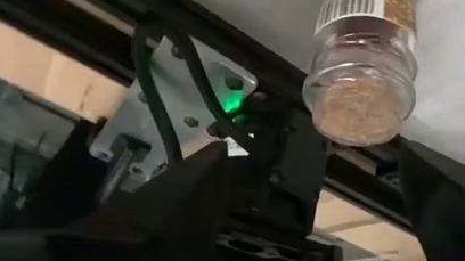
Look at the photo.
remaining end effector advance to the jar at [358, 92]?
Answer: 1.6 cm
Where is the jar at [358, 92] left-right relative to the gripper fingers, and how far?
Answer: right: 1.4 cm
